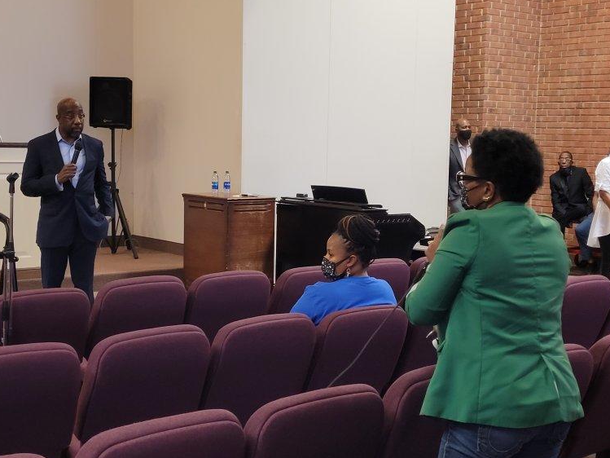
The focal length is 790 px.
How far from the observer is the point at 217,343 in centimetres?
248

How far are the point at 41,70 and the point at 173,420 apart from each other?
700 centimetres

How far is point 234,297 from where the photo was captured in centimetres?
352

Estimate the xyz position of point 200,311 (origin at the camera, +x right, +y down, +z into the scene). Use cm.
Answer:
(-45, 36, 343)

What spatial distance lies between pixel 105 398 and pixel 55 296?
3.11 ft

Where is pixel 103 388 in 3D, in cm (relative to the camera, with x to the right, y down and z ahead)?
(-58, 46, 228)

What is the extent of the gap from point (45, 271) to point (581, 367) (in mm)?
3473

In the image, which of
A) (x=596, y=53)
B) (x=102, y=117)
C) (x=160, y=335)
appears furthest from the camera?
(x=596, y=53)

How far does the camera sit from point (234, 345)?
2.47m

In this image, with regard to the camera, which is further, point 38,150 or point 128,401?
point 38,150

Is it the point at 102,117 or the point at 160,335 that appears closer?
the point at 160,335

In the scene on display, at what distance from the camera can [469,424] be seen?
5.87ft

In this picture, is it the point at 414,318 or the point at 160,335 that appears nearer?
the point at 414,318

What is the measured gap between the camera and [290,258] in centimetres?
655

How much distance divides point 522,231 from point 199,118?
600cm

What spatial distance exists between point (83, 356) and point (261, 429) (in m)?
1.80

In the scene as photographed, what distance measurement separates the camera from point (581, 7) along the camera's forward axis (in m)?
10.1

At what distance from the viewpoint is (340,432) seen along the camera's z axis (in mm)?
1873

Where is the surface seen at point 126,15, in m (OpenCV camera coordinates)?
(-1.88, -2.24, 8.33)

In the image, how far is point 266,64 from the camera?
715 centimetres

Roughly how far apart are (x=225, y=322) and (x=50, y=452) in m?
1.27

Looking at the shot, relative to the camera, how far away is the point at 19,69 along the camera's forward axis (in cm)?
775

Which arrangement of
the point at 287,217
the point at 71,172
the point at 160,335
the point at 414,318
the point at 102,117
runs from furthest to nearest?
the point at 102,117, the point at 287,217, the point at 71,172, the point at 160,335, the point at 414,318
